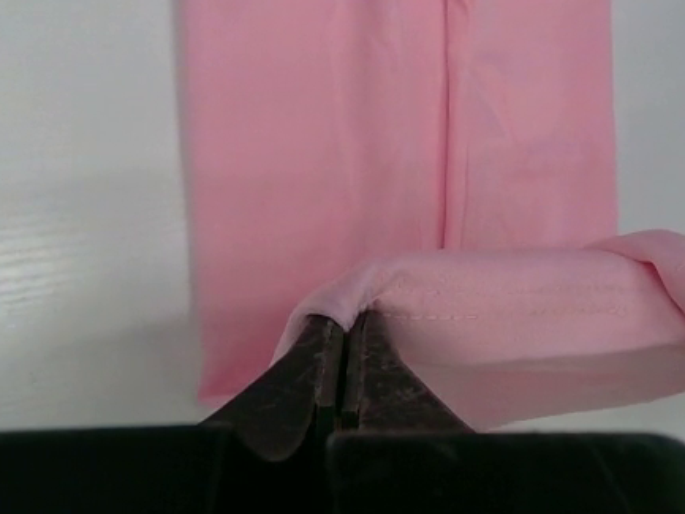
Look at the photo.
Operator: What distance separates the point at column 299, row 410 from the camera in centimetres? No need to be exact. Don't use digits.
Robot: nine centimetres
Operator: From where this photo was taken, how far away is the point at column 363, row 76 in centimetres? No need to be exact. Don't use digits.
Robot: twenty-nine centimetres
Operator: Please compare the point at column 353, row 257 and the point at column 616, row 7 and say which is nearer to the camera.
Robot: the point at column 353, row 257
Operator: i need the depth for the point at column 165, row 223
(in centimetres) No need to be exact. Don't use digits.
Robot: twenty-six centimetres
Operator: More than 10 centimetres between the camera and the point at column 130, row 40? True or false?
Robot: true
